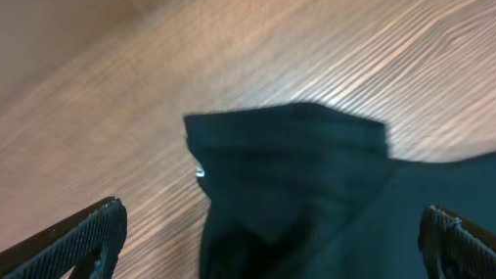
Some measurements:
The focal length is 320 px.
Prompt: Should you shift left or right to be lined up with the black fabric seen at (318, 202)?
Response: right

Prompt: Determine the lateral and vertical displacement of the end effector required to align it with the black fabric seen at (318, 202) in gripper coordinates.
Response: 3.1 centimetres to the right, 8.8 centimetres down

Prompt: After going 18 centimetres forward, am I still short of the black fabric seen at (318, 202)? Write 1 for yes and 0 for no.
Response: 0

